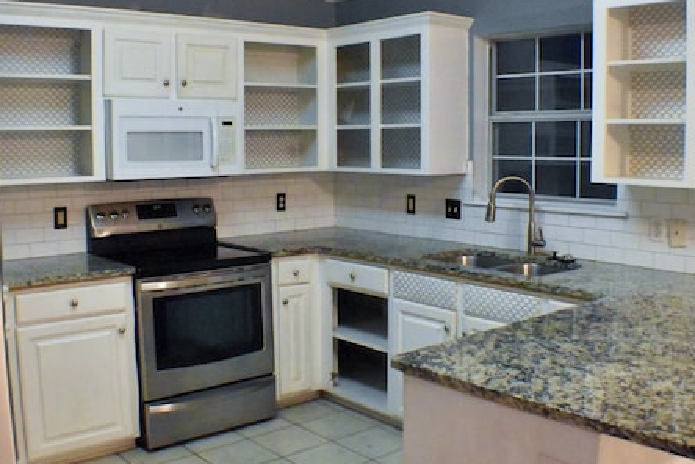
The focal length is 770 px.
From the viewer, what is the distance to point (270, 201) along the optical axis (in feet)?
15.6

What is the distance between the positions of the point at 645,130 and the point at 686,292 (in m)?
0.82

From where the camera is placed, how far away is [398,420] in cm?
384

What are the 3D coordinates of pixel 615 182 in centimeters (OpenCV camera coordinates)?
(113, -21, 319)

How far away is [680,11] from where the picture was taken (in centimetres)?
316

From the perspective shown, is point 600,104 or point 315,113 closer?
point 600,104

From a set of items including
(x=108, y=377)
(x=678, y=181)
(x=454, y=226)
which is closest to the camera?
(x=678, y=181)

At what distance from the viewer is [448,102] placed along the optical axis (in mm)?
4018

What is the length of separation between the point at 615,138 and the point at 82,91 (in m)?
2.60

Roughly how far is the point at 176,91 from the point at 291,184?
3.73ft

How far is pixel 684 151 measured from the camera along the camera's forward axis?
9.69ft

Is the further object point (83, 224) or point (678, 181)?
point (83, 224)

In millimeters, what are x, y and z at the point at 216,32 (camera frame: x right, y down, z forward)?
(-691, -1057, 4056)

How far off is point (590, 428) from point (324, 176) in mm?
3577

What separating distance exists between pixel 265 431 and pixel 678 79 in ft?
8.36

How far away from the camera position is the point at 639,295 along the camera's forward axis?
2803 millimetres

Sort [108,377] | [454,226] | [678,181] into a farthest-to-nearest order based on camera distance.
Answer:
1. [454,226]
2. [108,377]
3. [678,181]

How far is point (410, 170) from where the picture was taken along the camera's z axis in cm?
409

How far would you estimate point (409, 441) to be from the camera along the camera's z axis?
6.50 feet

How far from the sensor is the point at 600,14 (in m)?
3.13

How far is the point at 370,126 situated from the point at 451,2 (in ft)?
2.65

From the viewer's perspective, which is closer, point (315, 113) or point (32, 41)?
point (32, 41)

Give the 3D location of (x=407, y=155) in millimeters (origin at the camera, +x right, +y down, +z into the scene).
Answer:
(333, -419, 4210)
